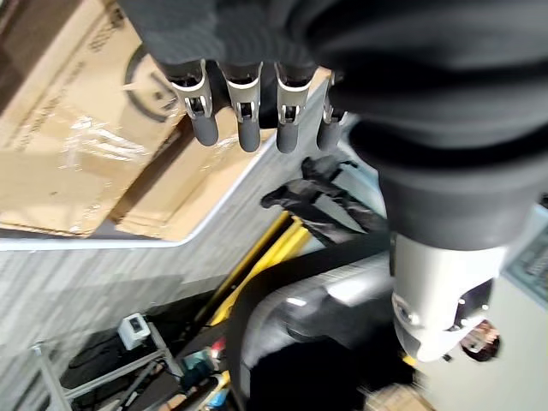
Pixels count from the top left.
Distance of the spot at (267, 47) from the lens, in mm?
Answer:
~75 millimetres
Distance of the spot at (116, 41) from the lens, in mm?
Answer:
~179 millimetres
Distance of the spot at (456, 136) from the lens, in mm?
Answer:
~85 millimetres
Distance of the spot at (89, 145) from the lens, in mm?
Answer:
~207 millimetres
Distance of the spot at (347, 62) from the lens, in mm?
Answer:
~68 millimetres
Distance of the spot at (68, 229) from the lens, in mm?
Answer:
~245 millimetres
